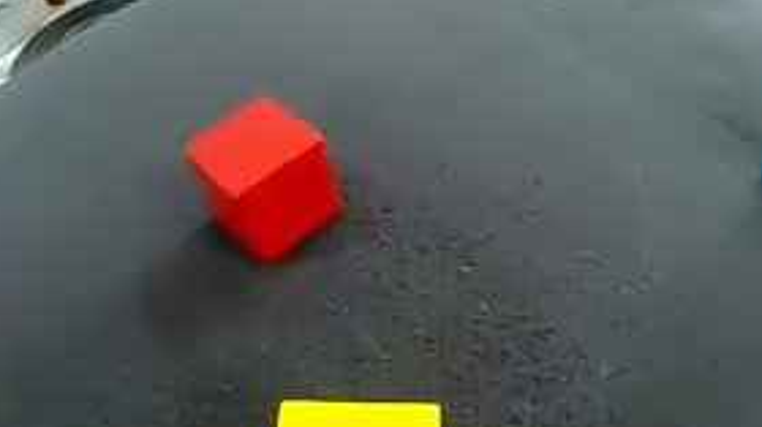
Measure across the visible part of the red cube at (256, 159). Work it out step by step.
Real span ≈ 4.2 cm
Endpoints: (229, 118), (307, 236)
Span in pixels = √((307 - 229)² + (236 - 118)²) = 141 px
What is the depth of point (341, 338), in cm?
14.9
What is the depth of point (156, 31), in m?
0.272
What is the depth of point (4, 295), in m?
0.177
